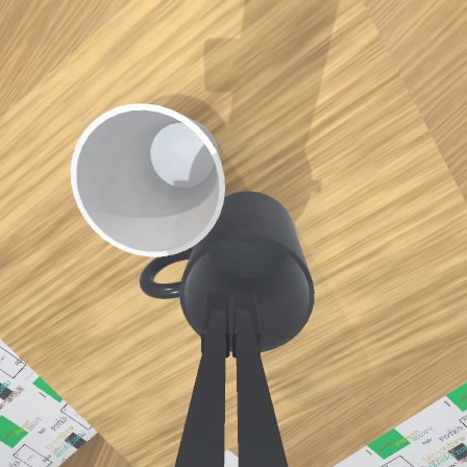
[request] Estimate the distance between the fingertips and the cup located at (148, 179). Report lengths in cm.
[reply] Measured at the fingertips, my distance to the cup located at (148, 179) is 15.9 centimetres.
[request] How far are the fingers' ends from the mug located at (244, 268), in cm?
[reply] Distance from the fingertips to the mug located at (244, 268): 17.4 centimetres.
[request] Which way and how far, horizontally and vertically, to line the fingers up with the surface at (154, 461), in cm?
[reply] The alignment correction needed for the surface at (154, 461) in the tool frame is 8.4 centimetres left and 30.7 centimetres down.
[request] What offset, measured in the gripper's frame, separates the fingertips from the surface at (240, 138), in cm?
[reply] To bring the fingertips to the surface at (240, 138), the gripper must move 0.8 centimetres right, 4.2 centimetres up and 16.6 centimetres forward.
